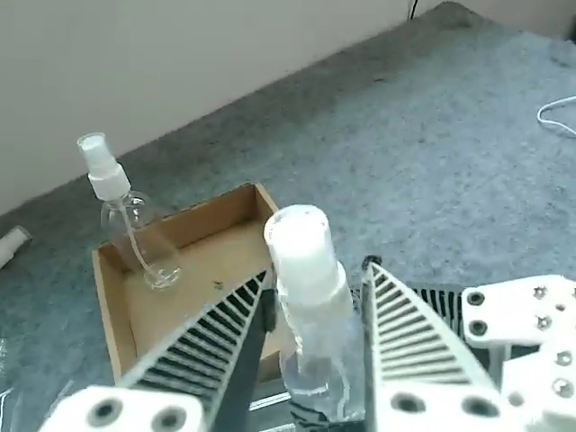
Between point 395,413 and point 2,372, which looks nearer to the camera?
point 395,413

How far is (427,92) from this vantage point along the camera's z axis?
0.509 m

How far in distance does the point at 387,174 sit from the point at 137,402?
373 mm

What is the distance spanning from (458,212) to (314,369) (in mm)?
280

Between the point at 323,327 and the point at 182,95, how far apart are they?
1.393 ft

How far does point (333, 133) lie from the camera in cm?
47.3

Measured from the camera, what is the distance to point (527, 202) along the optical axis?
0.373 metres

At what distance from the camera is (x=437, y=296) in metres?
0.150

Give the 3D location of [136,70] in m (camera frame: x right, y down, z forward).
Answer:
(-0.164, -0.158, 0.443)

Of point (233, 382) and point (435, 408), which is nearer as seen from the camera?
point (435, 408)

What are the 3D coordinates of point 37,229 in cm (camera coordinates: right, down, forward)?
(-25.7, 1.3, 41.9)

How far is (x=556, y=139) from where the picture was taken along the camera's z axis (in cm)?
42.6

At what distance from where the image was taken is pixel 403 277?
1.100ft

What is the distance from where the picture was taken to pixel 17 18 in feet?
1.163

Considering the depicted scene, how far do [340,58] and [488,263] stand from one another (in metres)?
0.377

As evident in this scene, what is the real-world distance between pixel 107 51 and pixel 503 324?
1.415 ft

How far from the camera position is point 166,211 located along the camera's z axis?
1.365 feet

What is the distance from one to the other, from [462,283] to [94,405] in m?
0.305

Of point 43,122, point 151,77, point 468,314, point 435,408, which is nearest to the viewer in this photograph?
point 435,408

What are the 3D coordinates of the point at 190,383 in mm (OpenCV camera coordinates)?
(-21, 36, 88)

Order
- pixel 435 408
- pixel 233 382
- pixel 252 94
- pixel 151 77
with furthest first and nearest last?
pixel 252 94 → pixel 151 77 → pixel 233 382 → pixel 435 408

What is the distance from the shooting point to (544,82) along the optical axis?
0.497 metres

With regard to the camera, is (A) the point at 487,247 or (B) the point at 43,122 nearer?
(A) the point at 487,247
